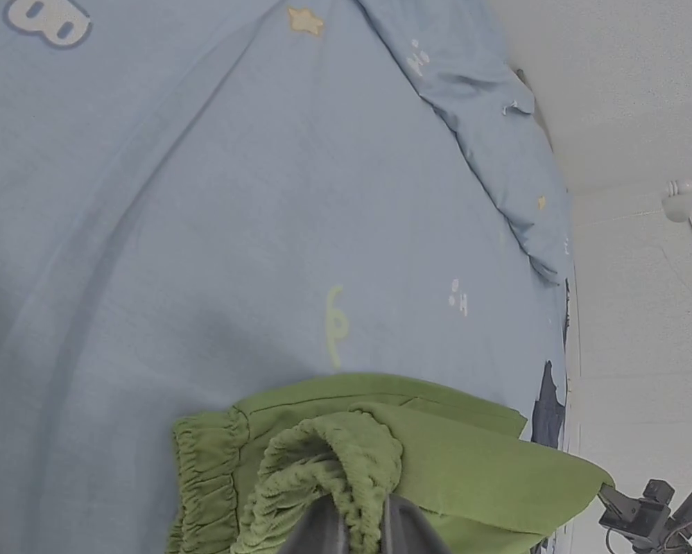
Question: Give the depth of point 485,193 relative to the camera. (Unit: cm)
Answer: 53.6 centimetres

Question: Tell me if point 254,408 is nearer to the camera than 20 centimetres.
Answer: yes

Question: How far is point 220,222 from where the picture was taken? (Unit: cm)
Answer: 17.8 centimetres

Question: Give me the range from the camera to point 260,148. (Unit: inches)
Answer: 8.1 inches

